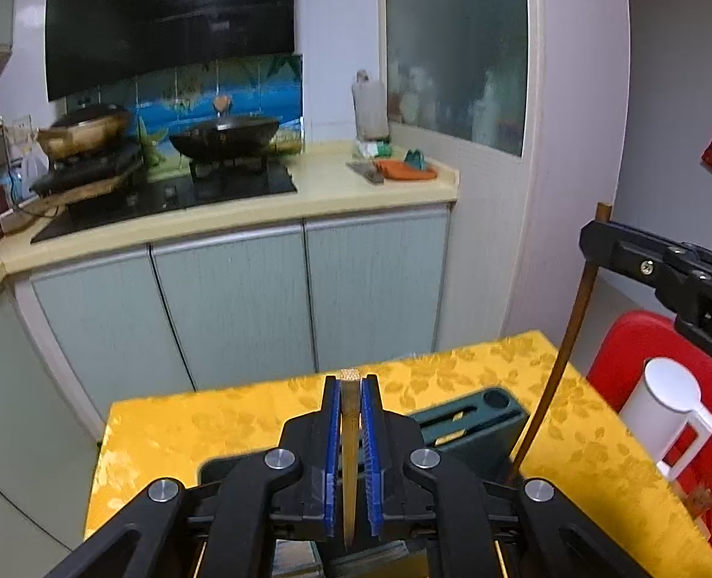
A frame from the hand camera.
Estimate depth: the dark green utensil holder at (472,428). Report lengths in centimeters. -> 21.3 cm
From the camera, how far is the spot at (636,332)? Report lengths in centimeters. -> 59.7 cm
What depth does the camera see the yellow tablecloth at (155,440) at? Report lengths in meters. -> 0.370 m
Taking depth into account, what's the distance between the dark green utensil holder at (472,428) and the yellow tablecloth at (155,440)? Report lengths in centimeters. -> 36.5 cm
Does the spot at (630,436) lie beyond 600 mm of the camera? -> Nope
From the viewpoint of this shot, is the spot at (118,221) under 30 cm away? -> Nope
